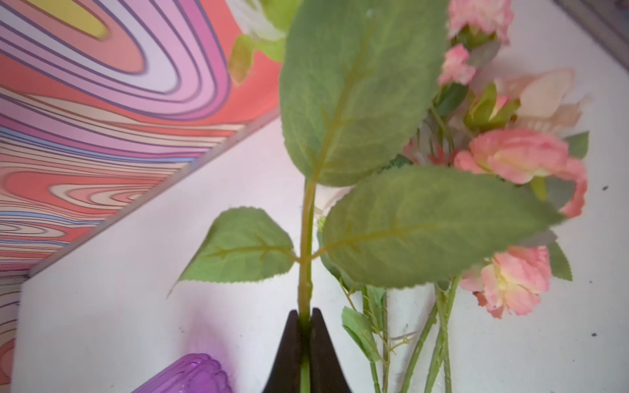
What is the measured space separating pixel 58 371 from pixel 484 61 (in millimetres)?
818

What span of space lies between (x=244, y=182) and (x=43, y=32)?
0.786 ft

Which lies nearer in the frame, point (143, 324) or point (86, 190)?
point (143, 324)

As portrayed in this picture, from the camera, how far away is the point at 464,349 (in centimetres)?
19.3

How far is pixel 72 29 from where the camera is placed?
8.40 inches

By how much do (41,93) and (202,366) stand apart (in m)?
0.353

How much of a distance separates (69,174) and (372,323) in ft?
1.646

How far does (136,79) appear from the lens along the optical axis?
0.885ft

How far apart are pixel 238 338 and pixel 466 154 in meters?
0.314

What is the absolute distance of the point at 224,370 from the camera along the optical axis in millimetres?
285

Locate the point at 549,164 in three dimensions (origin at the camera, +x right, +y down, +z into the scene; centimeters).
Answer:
(15.5, -1.8, 13.7)

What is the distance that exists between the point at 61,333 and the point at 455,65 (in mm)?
784

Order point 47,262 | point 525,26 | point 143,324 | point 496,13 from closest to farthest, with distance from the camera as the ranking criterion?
point 496,13, point 525,26, point 143,324, point 47,262

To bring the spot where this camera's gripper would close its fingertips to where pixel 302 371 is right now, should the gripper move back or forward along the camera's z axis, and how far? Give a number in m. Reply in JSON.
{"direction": "back", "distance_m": 0.022}

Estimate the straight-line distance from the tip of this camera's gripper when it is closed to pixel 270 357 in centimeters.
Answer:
21.8

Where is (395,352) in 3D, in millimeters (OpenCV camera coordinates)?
(92, 143, 214)

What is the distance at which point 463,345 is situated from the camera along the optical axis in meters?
0.194

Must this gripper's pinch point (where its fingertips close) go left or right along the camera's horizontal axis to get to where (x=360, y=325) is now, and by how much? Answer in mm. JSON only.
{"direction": "right", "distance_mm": 54}

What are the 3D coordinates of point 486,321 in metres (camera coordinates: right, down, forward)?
(0.161, 0.102, 0.191)

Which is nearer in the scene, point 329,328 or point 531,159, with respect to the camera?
point 531,159

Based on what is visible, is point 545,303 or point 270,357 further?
point 270,357

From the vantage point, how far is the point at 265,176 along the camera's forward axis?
322 millimetres

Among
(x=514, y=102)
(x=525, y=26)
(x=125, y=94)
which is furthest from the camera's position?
(x=125, y=94)

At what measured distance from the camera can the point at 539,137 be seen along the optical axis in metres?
0.141

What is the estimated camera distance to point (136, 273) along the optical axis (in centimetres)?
39.7

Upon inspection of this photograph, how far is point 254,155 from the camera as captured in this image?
338 millimetres

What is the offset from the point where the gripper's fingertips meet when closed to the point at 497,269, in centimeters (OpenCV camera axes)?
(13.5, -0.4, 5.5)
